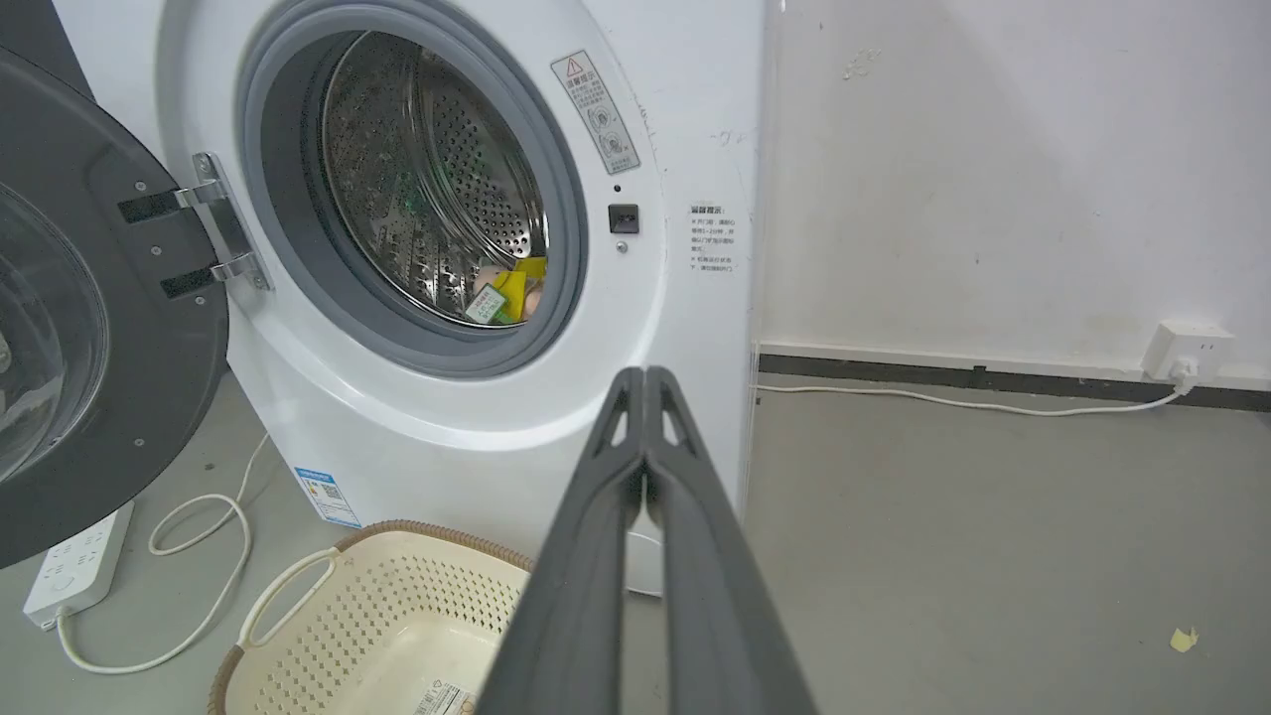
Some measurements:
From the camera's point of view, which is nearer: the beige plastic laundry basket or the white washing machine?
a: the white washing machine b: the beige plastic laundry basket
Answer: a: the white washing machine
